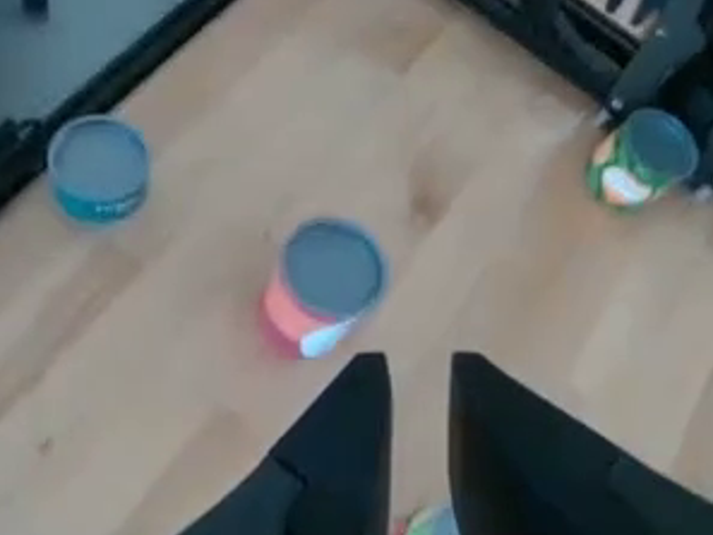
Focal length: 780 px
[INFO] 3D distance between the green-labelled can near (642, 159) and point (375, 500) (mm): 581
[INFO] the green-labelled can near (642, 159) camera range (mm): 598
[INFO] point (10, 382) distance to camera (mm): 462
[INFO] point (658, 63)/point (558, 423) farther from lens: point (658, 63)
